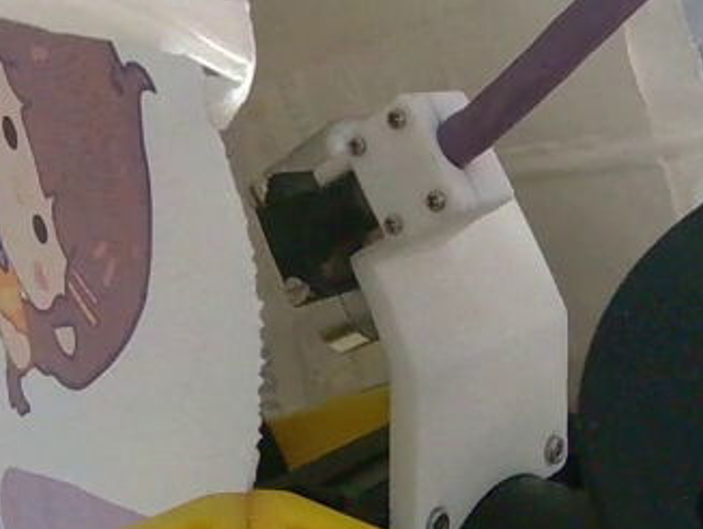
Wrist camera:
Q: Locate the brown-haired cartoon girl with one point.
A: x=20, y=203
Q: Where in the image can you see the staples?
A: No staples in view
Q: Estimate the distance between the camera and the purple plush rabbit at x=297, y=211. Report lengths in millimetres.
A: No purple plush rabbit in view
